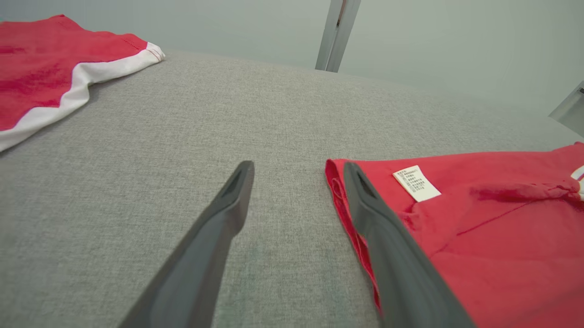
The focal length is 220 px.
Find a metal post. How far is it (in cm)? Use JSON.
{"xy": [337, 31], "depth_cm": 62.7}
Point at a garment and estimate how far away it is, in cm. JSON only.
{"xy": [478, 228], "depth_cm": 17.5}
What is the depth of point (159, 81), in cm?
26.0
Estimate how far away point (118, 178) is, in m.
0.158
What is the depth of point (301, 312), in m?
0.124
